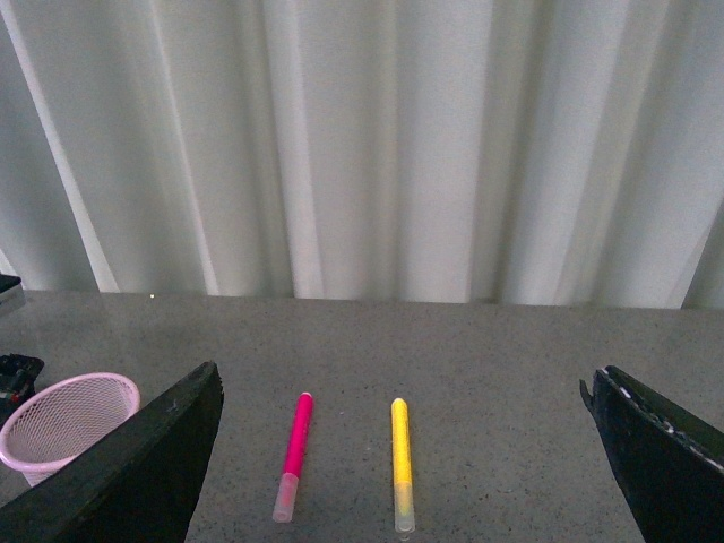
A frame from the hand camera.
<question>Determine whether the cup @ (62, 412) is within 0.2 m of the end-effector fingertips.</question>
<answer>no</answer>
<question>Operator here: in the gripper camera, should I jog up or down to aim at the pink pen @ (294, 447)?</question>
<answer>down</answer>
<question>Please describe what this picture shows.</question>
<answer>The picture shows a pink marker-like stick, a yellow marker-like stick and a pale pink basket-like container on a dark grey surface in front of a light curtain, with black gripper fingers at the lower edges.</answer>
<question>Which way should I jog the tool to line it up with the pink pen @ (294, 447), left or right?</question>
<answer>left</answer>
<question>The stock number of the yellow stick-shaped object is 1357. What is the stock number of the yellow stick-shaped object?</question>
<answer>The stock number of the yellow stick-shaped object is 1357.</answer>
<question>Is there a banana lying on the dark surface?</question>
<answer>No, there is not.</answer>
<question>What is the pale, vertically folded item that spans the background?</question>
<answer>It is a light-coloured curtain.</answer>
